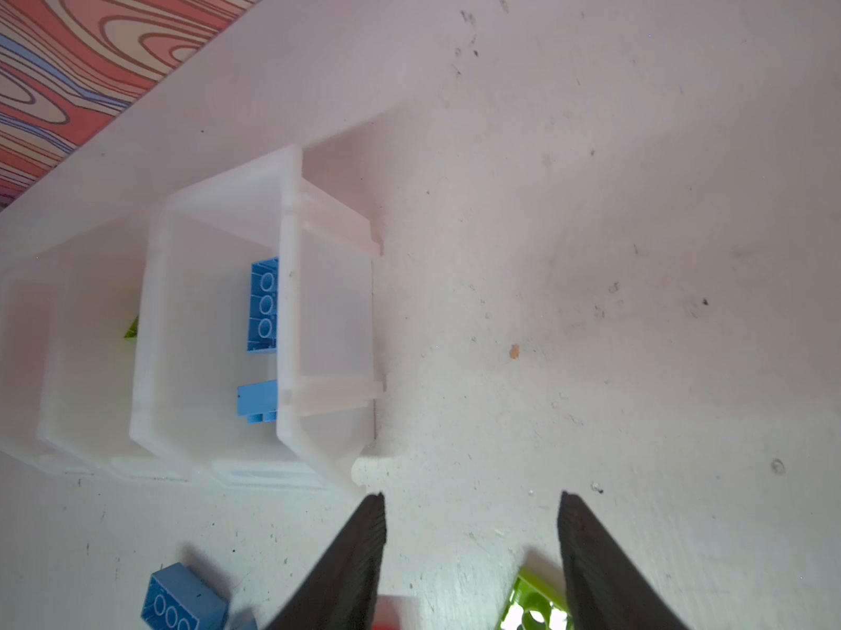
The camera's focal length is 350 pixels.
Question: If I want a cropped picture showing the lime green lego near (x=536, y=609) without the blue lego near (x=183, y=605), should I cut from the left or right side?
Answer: left

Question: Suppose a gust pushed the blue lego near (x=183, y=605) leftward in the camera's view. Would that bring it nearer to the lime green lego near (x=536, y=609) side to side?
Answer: no

